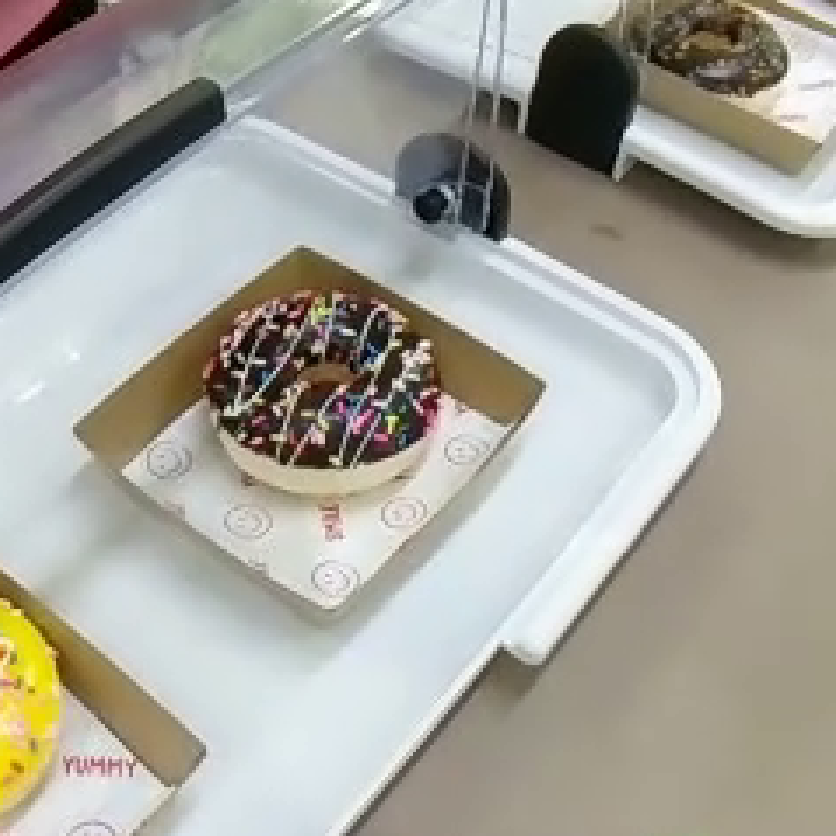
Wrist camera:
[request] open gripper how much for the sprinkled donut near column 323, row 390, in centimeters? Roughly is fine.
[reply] 9 cm.
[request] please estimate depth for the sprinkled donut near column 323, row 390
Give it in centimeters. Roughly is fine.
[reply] 49 cm.
